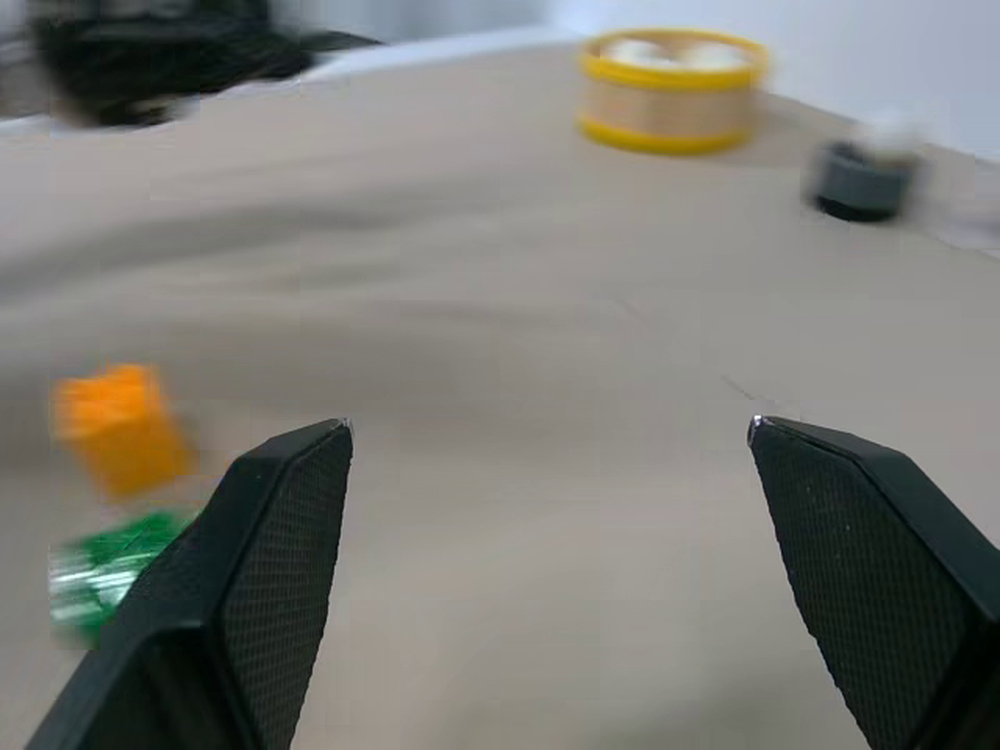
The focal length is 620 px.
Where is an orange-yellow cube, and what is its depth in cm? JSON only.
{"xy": [113, 417], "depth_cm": 21.9}
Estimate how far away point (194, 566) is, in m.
0.061
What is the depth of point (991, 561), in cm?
6.0
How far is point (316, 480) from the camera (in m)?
0.083
